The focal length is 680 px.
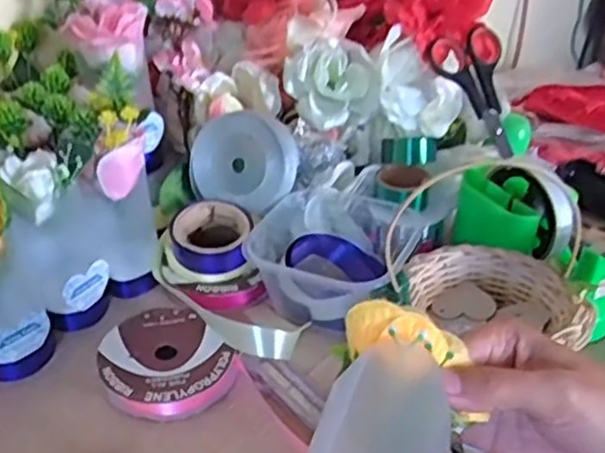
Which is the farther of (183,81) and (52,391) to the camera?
(183,81)

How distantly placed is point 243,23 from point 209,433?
0.376m

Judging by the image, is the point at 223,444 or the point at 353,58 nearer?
the point at 223,444

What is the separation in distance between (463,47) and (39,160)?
35.5 cm

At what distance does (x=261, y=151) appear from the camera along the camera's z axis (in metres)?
0.550

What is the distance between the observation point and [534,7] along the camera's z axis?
4.595 feet

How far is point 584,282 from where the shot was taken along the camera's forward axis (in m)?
0.457

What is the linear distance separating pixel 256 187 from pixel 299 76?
10.3 centimetres

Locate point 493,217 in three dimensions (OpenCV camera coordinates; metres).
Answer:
(0.148, -0.005, 0.533)

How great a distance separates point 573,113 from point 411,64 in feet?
2.036

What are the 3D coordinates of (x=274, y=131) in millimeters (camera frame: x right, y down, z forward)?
(-22, -72, 547)

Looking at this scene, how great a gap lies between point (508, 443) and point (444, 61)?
0.371 m

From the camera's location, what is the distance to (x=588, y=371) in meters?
0.305

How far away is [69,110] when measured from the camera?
1.559 feet

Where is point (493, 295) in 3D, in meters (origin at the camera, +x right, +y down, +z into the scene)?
(0.145, 0.053, 0.512)

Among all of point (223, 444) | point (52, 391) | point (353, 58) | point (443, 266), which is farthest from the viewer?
point (353, 58)

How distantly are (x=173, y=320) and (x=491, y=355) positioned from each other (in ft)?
0.850

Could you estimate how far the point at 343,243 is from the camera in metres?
0.554

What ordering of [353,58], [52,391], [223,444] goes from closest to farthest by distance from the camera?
1. [223,444]
2. [52,391]
3. [353,58]

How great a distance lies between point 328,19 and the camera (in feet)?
1.901

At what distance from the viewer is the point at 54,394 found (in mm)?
461

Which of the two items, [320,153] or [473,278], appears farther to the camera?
[320,153]

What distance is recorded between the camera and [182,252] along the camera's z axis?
0.516 metres
